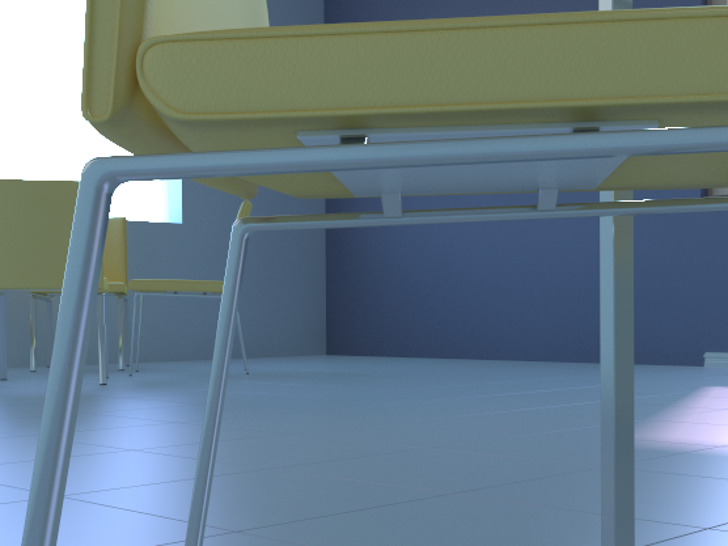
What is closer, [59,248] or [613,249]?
[613,249]

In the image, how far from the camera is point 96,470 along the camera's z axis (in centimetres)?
183

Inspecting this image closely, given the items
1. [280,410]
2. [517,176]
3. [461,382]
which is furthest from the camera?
[461,382]

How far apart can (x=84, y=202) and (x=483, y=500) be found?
3.36 ft

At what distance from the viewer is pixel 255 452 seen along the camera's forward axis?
80.4 inches

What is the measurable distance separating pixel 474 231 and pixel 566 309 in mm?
713

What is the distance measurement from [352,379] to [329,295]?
2.50 meters

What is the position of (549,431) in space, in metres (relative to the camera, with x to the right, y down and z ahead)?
(0.38, 0.32, 2.32)

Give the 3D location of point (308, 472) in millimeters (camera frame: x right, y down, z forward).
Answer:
(-85, 304, 1777)

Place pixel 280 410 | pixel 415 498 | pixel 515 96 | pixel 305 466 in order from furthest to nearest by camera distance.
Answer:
1. pixel 280 410
2. pixel 305 466
3. pixel 415 498
4. pixel 515 96

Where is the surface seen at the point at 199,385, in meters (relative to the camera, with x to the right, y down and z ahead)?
(-0.55, 0.38, 3.99)

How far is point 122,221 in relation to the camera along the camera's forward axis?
554cm

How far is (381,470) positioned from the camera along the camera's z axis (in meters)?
1.78

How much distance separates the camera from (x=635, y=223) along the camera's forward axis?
206 inches

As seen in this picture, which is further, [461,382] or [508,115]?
[461,382]

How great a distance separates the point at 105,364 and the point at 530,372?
1647 mm

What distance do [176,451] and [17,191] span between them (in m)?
2.18

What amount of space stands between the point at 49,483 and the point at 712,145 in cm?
34

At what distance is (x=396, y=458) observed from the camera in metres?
1.92

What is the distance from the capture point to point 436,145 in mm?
524

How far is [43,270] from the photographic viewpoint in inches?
160

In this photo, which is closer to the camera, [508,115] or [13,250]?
[508,115]

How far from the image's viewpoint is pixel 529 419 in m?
2.59
